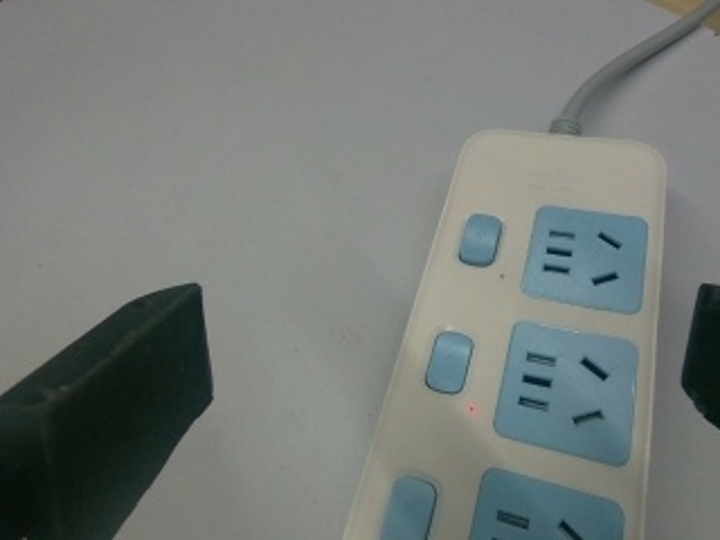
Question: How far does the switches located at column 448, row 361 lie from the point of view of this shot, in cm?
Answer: 14 centimeters

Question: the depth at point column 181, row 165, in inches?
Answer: 10 inches

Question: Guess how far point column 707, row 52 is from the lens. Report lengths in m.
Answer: 0.21 meters

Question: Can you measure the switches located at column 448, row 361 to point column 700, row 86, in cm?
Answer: 17 centimeters

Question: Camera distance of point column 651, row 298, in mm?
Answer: 132 millimeters

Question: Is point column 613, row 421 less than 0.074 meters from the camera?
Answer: no

